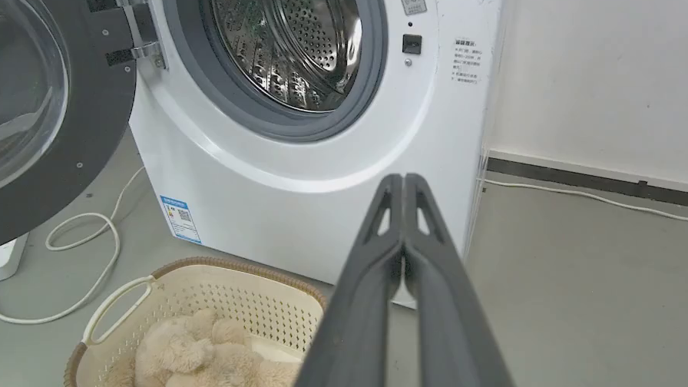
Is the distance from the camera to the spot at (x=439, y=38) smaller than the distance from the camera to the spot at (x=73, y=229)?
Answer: Yes.
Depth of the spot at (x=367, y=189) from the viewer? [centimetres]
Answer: 54.8
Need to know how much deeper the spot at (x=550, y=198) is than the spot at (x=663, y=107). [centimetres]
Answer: 18.1
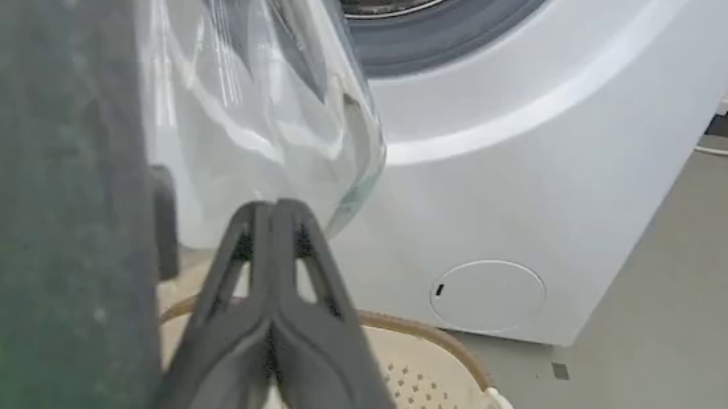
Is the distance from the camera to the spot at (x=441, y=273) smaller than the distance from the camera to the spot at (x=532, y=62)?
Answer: No.
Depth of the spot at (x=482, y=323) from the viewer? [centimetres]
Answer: 71.6
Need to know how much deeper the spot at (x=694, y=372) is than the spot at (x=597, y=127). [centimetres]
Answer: 23.6
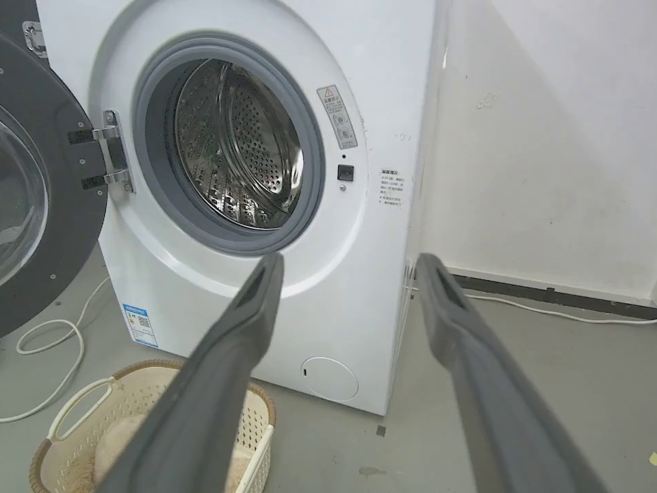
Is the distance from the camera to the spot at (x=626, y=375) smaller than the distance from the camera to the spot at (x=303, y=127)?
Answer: No.
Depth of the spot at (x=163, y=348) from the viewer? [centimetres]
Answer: 77.6
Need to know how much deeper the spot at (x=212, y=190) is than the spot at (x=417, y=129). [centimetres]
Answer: 30.0
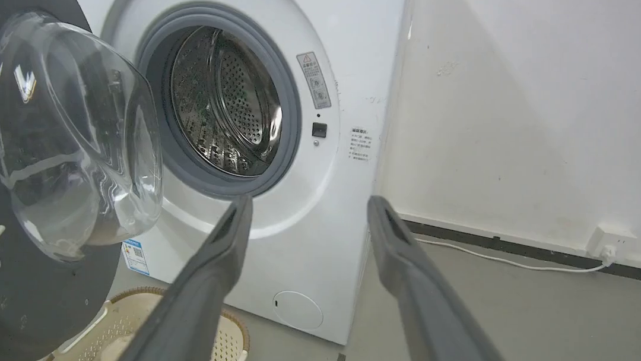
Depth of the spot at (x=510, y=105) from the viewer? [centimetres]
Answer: 82.4
